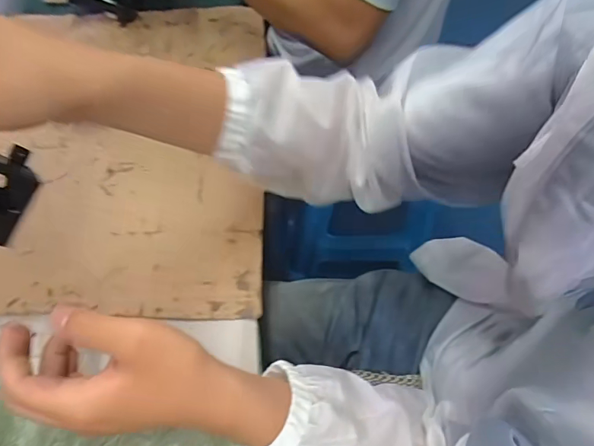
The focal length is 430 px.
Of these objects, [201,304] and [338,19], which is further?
[338,19]

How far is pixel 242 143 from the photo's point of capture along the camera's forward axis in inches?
13.44

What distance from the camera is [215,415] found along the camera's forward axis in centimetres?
26.1

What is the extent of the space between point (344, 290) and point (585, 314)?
298 mm

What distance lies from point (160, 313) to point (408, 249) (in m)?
0.854

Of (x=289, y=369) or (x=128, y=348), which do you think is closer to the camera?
(x=128, y=348)

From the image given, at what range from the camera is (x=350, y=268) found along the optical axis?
1143mm

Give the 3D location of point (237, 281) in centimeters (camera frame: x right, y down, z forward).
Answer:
(-5.8, 5.7, 40.1)

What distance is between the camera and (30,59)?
24.3 cm

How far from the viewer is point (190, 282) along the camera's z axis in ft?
1.312

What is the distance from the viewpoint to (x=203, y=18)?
2.181ft

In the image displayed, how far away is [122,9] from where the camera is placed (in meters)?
0.656

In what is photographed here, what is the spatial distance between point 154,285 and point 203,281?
0.156 feet

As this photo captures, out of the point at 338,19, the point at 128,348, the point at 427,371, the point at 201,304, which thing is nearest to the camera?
the point at 128,348

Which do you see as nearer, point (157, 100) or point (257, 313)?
point (157, 100)

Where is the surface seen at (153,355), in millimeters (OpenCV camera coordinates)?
(-87, 81, 244)

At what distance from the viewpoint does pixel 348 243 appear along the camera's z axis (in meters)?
1.122

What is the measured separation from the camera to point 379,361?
0.484 meters

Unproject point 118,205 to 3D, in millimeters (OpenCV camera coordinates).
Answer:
(-195, -18, 449)

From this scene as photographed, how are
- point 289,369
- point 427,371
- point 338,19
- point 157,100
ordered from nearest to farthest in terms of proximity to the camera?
point 157,100, point 289,369, point 427,371, point 338,19

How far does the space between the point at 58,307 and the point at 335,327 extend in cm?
32.5

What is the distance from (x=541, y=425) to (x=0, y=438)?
0.380 meters

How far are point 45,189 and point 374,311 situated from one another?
0.412m
